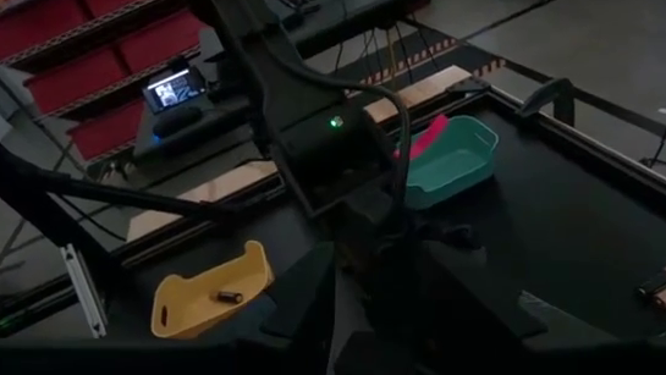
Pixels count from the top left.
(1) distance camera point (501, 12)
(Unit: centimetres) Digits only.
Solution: 296.3
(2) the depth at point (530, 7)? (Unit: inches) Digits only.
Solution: 112.8
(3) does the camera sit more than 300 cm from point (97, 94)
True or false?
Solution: false
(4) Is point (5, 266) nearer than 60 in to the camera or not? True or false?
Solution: false
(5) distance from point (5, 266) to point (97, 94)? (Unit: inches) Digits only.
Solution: 52.3
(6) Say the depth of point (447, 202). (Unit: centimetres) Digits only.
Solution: 55.7
